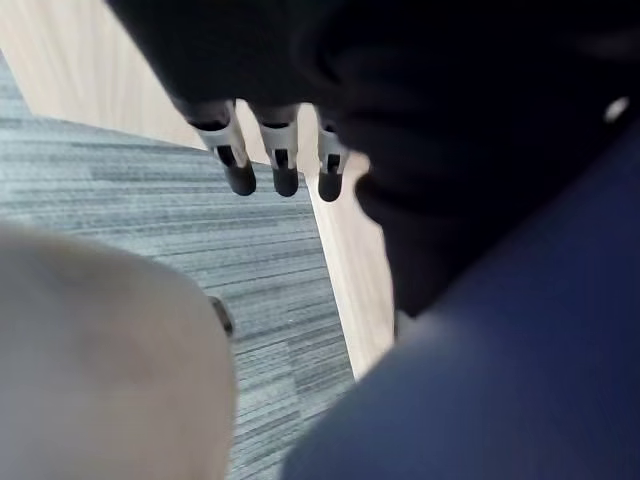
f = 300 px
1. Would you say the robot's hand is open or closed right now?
The fingers look open
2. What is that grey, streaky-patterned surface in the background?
It is a carpeted floor.
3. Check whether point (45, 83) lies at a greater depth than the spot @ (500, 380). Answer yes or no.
yes
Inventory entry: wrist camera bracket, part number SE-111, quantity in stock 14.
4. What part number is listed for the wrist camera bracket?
The part number listed is SE-111.
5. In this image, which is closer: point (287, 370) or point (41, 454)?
point (41, 454)
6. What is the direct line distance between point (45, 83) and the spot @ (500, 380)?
479 mm
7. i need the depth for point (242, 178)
153 mm
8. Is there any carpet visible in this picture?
Yes, there is
